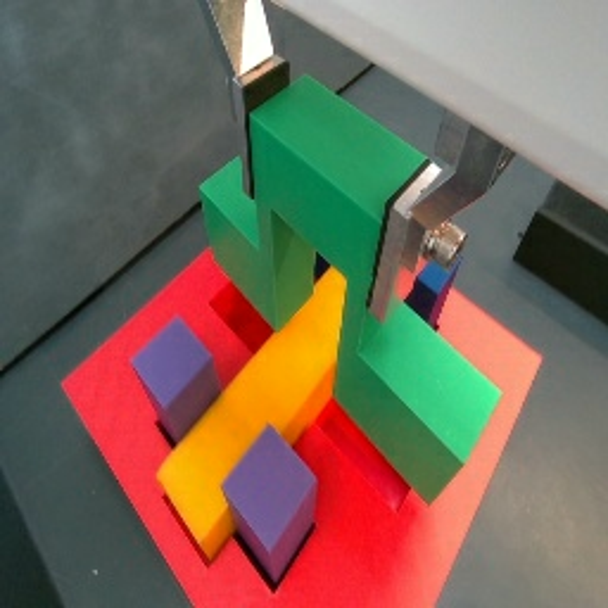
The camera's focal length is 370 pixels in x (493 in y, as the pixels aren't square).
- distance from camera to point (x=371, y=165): 128mm
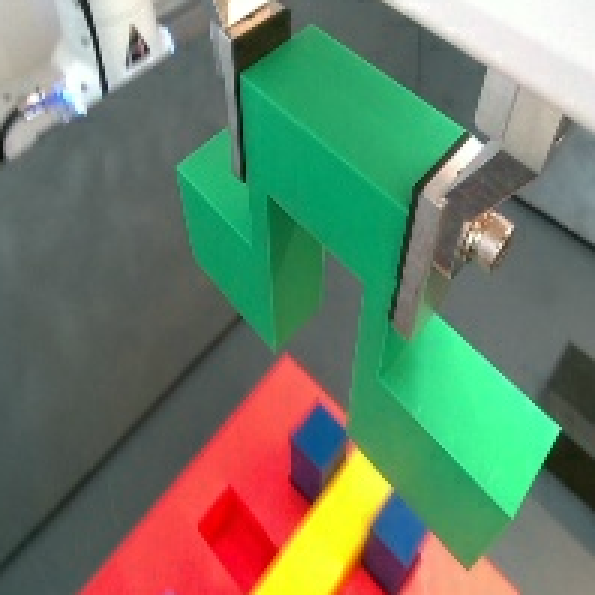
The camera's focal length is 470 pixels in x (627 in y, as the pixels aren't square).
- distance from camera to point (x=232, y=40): 149mm
